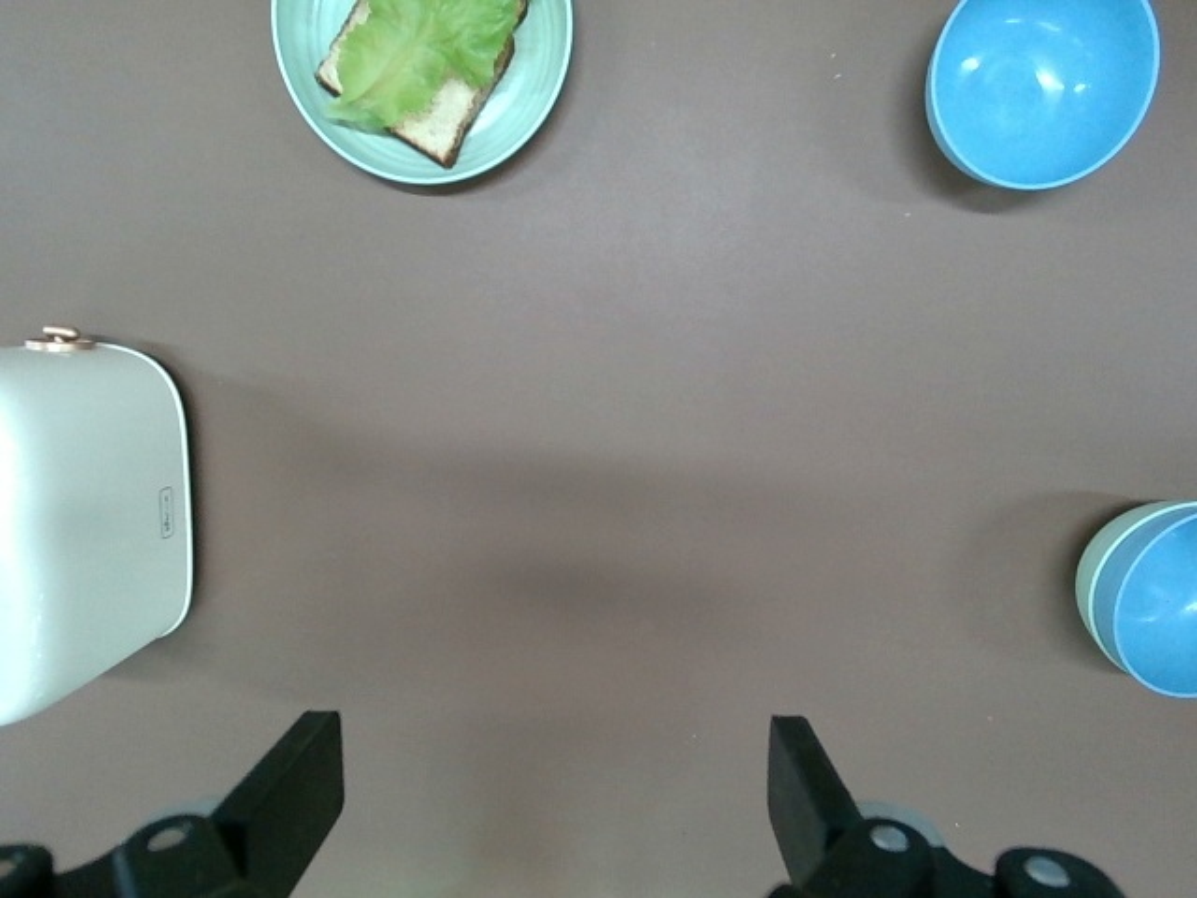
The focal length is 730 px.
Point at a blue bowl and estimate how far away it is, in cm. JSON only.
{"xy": [1136, 580], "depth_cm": 53.6}
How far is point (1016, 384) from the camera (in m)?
0.521
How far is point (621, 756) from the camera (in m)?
0.595
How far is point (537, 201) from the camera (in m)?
0.509
